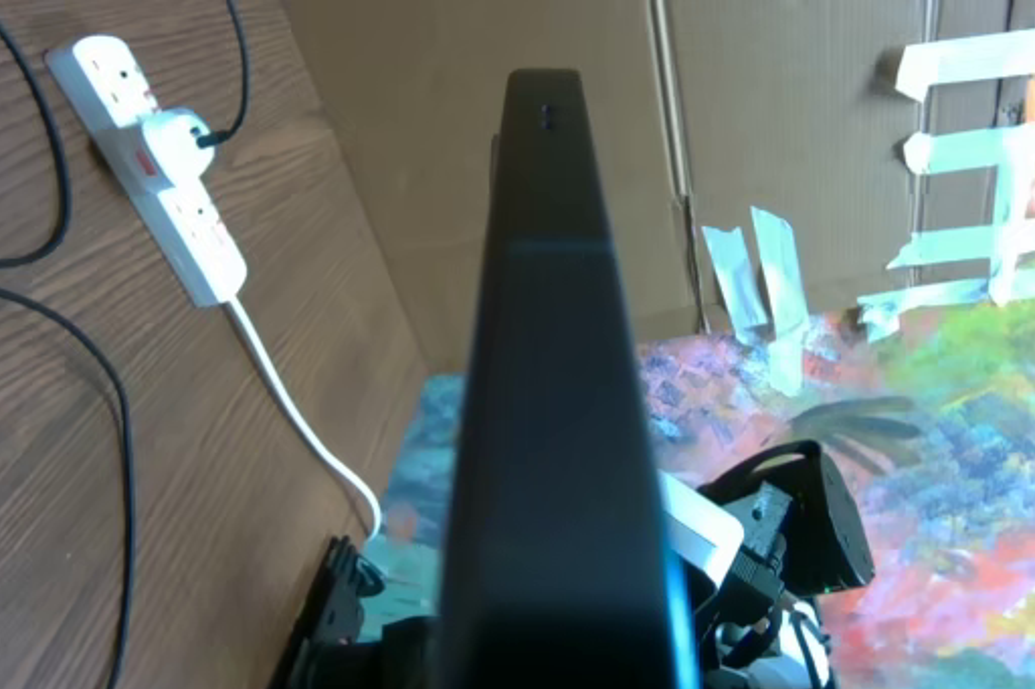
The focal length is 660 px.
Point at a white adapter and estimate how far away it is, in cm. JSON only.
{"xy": [142, 134], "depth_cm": 45.4}
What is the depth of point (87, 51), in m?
0.450
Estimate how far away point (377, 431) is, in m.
0.849
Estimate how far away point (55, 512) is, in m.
0.398
